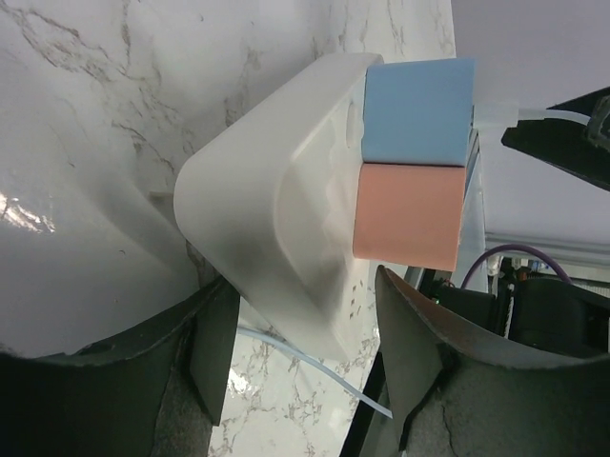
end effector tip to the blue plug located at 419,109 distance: 8.0 centimetres
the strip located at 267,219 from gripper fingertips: 6.4 centimetres
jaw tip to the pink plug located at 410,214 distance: 4.9 centimetres
